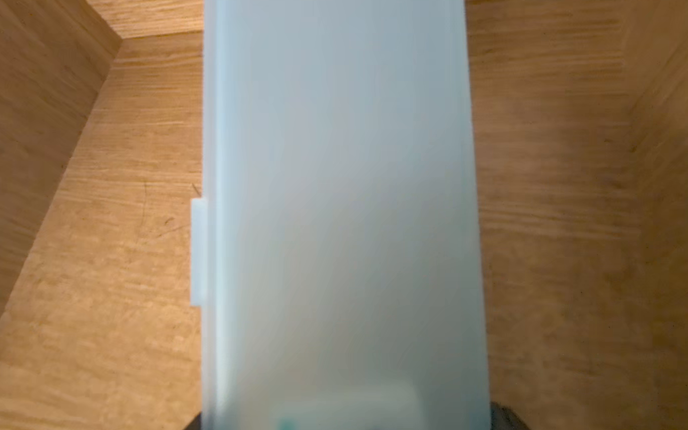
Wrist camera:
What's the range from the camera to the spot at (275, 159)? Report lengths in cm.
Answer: 8.6 cm.
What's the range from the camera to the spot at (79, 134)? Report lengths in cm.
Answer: 22.5 cm.
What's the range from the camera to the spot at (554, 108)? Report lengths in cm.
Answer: 14.2 cm.
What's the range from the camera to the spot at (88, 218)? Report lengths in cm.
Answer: 19.7 cm.
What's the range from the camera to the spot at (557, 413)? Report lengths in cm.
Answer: 10.4 cm.
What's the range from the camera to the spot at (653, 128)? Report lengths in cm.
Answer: 11.6 cm.
